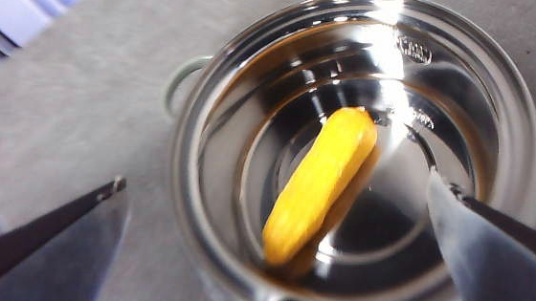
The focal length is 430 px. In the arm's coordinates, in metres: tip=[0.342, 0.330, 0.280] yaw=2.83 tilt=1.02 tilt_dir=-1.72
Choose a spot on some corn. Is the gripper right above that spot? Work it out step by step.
Corn: at (319, 182)
Spot straight below the gripper: (338, 290)
Error right in the image ≈ -0.013 m
Error up in the image ≈ 0.082 m
Image right, in the arm's axes = (cos(yaw), sin(yaw)) = (cos(2.83), sin(2.83)) = (-0.952, 0.307)
Image up, in the arm's axes = (-sin(yaw), cos(yaw)) = (-0.307, -0.952)
Move = error right × image right + error up × image up = -0.013 × (-0.952, 0.307) + 0.082 × (-0.307, -0.952) = (-0.013, -0.082) m
Target = tip + move = (0.342, 0.330) + (-0.013, -0.082) = (0.329, 0.248) m
Distance to move = √((-0.013)² + (-0.082)²) = 0.083 m
Lined up (within 0.02 m)? 0.083 ≥ 0.02, so no
